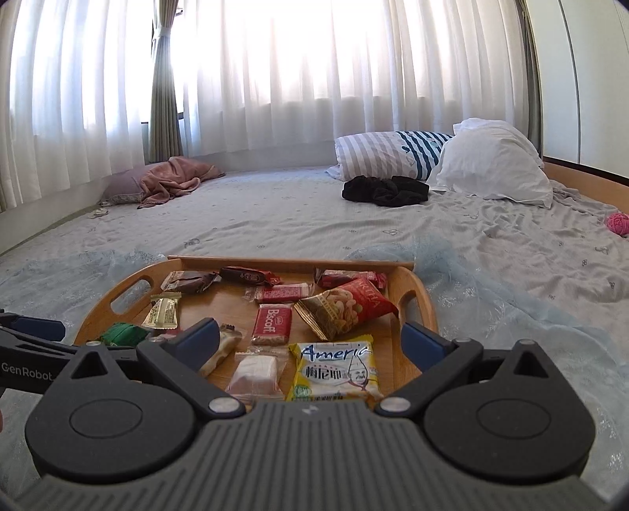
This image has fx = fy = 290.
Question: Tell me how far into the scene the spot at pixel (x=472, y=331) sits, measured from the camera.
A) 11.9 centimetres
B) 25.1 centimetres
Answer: B

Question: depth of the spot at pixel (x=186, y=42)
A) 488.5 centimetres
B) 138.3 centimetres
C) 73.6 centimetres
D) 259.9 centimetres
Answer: B

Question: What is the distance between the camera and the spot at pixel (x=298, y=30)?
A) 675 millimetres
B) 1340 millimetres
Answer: B

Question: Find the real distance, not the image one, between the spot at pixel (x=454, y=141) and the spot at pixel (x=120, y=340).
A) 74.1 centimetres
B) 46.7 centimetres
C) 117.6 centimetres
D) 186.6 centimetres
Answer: C

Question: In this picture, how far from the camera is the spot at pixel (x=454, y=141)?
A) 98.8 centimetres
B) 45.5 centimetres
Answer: A

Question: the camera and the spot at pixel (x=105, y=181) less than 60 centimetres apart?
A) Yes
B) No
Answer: B

